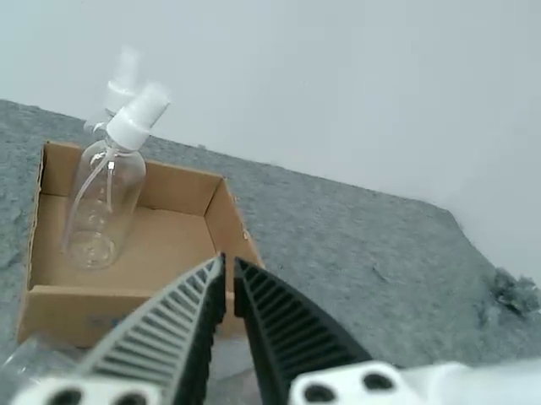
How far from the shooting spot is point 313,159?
60.2 centimetres

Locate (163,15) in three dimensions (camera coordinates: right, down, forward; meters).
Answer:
(-0.113, -0.199, 0.404)

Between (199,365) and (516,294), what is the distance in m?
0.596

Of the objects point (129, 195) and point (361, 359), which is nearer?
point (361, 359)

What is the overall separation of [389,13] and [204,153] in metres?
0.299

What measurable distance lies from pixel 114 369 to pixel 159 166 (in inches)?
10.69

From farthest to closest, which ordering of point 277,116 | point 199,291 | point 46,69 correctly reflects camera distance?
point 277,116 > point 46,69 > point 199,291

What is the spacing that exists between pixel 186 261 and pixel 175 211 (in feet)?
0.213

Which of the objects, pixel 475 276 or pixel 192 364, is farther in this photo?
pixel 475 276

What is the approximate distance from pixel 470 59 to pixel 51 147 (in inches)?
22.90

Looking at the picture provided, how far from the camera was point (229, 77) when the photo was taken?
0.475m

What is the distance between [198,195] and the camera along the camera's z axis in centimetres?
37.1

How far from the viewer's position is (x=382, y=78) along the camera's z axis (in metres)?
0.551

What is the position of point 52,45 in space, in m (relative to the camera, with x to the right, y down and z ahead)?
(-0.218, -0.160, 0.384)

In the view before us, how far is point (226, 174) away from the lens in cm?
48.6

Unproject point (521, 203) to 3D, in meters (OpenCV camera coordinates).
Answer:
(0.419, -0.001, 0.638)

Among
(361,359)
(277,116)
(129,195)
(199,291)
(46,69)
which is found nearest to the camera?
(361,359)

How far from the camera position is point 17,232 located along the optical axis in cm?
28.2

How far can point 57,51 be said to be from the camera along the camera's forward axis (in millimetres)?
390

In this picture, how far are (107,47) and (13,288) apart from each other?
27.2 cm

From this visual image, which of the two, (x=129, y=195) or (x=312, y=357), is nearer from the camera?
(x=312, y=357)

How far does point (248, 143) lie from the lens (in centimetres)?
54.4

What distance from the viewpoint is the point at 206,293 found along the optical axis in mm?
108
